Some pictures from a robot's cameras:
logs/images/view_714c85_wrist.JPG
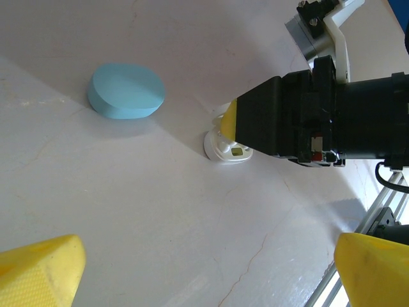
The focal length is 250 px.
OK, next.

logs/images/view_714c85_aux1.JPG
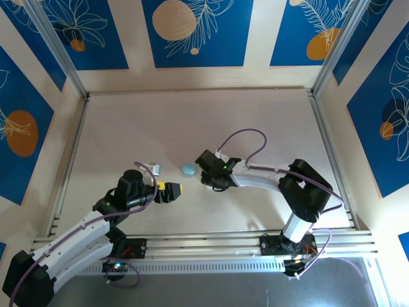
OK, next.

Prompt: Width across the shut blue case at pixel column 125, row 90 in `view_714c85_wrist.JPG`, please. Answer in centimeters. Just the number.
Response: 6.1

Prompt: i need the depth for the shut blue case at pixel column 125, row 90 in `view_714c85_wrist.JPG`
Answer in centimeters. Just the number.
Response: 19.0

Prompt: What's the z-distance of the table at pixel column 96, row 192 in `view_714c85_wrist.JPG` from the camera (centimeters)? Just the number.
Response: 17.8

